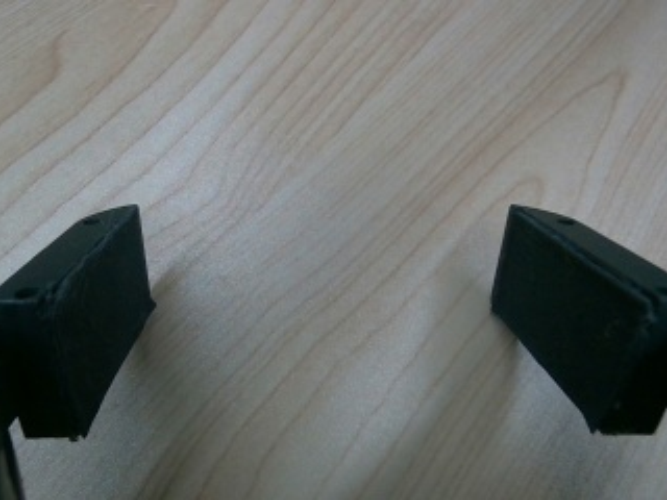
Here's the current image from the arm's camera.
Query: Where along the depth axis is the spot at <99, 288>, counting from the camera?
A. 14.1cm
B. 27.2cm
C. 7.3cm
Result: C.
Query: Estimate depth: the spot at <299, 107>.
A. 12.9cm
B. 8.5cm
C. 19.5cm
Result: A.
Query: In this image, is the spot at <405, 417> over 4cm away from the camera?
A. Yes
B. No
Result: A.
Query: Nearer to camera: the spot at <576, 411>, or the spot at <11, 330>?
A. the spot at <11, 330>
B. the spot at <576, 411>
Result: A.
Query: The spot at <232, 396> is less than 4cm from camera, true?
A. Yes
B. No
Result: B.
